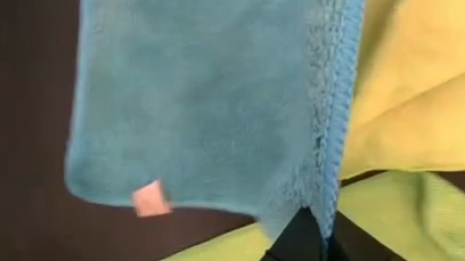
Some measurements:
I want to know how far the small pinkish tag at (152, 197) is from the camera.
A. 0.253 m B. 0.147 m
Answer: A
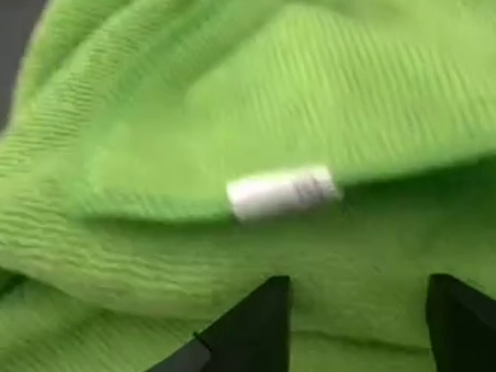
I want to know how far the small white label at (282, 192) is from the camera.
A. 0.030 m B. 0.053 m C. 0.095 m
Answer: C
